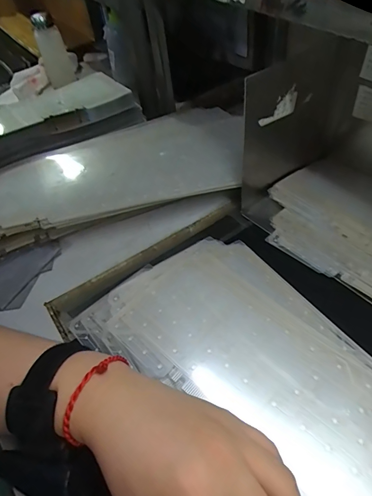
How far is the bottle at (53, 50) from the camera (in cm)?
74.3
